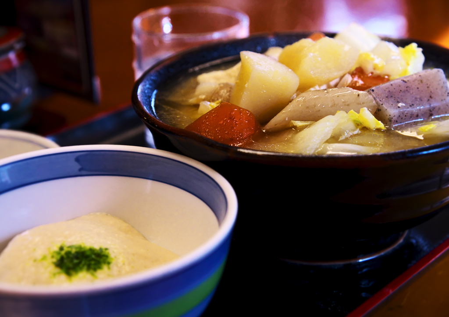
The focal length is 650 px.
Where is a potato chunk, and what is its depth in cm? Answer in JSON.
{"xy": [318, 61], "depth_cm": 34.8}
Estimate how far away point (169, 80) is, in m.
0.398
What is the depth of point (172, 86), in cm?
39.7
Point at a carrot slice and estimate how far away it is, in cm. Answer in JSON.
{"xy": [226, 125], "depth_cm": 31.1}
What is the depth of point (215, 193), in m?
0.286
